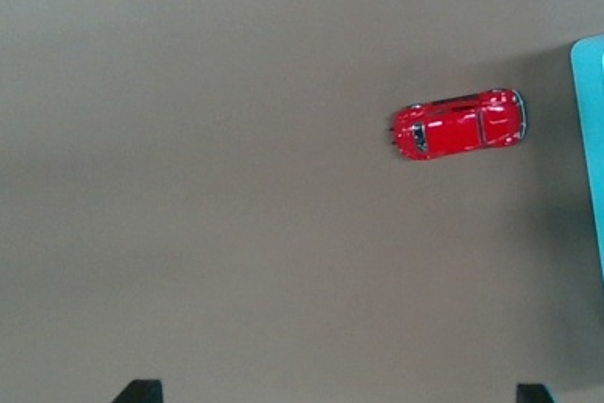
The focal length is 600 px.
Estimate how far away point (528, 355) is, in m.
0.584
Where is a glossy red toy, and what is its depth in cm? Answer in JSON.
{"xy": [491, 119], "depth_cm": 49.4}
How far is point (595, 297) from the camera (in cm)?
56.9
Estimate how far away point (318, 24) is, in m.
0.492
